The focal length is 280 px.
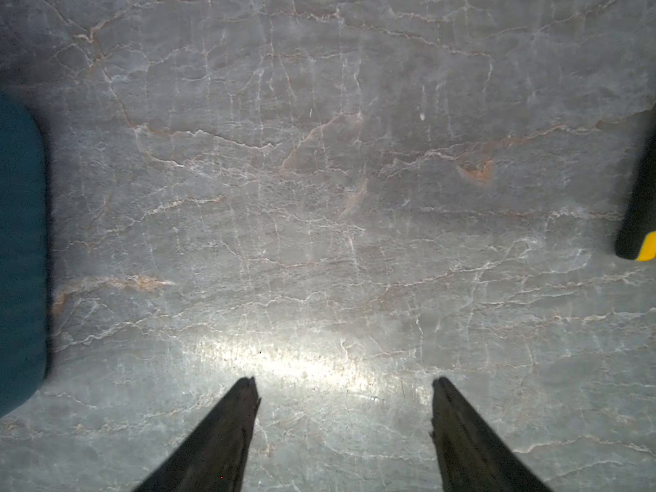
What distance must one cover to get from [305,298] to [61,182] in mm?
198

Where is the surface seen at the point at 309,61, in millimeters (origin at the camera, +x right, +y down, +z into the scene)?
(-11, -110, 174)

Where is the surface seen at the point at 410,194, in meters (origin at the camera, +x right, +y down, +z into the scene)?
(0.053, -0.031, 0.173)

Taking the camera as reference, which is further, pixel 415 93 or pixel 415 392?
pixel 415 392

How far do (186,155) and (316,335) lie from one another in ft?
0.483

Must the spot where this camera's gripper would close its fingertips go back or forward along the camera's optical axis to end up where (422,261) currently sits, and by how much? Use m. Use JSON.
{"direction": "forward", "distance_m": 0.081}

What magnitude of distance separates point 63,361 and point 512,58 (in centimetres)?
37.7

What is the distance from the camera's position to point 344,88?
6.78 inches

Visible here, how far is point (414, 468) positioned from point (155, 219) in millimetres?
248

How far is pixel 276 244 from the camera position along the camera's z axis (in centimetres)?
19.1

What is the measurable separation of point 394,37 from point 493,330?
0.183 meters

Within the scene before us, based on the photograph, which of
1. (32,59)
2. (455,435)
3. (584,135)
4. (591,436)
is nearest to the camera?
(455,435)

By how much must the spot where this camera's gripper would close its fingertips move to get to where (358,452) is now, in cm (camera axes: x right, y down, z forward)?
(1.8, 8.9, 10.3)

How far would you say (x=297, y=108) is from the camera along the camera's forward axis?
0.585 ft

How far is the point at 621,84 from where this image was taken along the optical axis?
0.147 meters

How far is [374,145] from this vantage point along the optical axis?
0.568 ft

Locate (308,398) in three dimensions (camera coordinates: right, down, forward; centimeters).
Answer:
(-1.3, 10.2, 20.1)

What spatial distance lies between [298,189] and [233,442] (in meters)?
0.136

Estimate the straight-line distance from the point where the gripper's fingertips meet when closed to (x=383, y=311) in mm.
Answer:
95

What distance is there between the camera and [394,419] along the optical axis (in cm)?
19.3

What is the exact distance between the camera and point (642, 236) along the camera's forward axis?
14.1 centimetres

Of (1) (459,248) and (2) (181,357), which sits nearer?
(1) (459,248)

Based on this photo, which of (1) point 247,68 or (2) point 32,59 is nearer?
(1) point 247,68

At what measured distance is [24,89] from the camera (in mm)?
207

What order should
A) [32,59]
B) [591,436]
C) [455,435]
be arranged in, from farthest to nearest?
[32,59] > [591,436] > [455,435]

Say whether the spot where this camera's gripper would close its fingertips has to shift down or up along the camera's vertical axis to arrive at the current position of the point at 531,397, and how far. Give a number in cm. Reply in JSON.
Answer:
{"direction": "down", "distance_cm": 4.4}

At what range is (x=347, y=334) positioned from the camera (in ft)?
0.626
